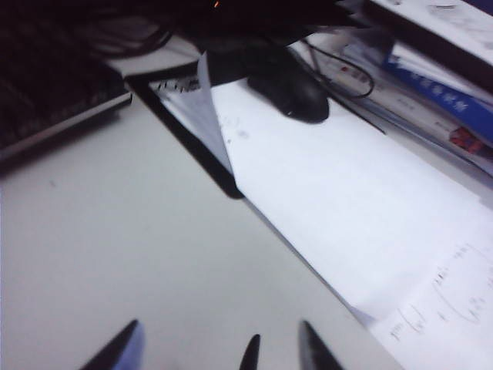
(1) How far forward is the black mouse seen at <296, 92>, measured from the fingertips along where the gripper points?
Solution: Approximately 0.338 m.
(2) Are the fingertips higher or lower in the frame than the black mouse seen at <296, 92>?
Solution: Lower.
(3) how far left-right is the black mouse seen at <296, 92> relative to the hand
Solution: 0.056 m to the right.
